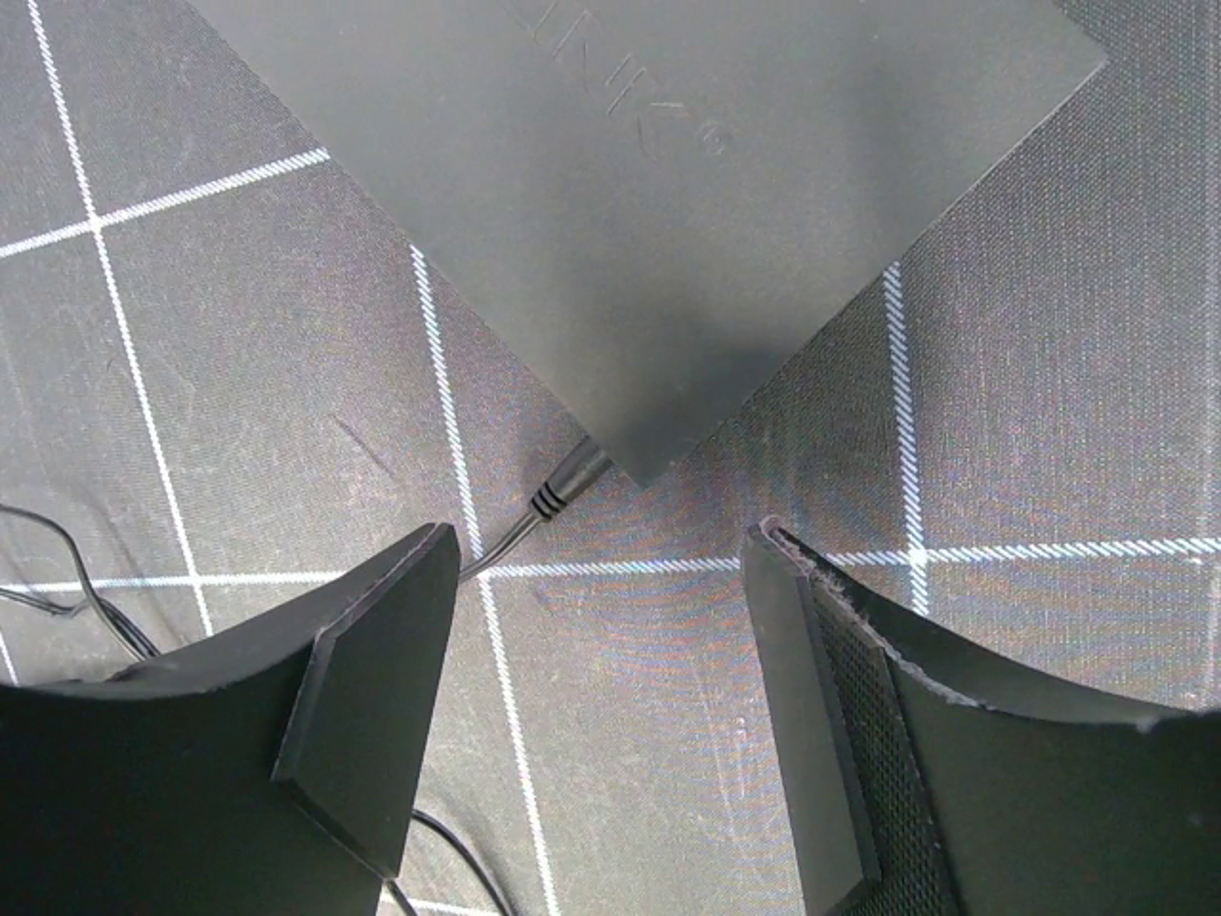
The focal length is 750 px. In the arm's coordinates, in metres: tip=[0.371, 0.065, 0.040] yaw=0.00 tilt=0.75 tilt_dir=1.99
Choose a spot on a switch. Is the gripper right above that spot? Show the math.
Switch: pixel (649, 210)
Spot straight below the gripper: (641, 514)
Error right in the picture ≈ 0.010 m
Error up in the picture ≈ 0.063 m
Picture right, in the arm's axes = (cos(yaw), sin(yaw)) = (cos(0.00), sin(0.00)) = (1.000, 0.000)
Picture up, in the arm's axes = (-sin(yaw), cos(yaw)) = (0.000, 1.000)
Move = error right × picture right + error up × picture up = 0.010 × (1.000, 0.000) + 0.063 × (0.000, 1.000) = (0.010, 0.063) m
New position = tip + move = (0.371, 0.065) + (0.010, 0.063) = (0.381, 0.128) m
Length of the move = √(0.010² + 0.063²) = 0.064 m
Lined up (within 0.02 m)? 0.064 ≥ 0.02, so no
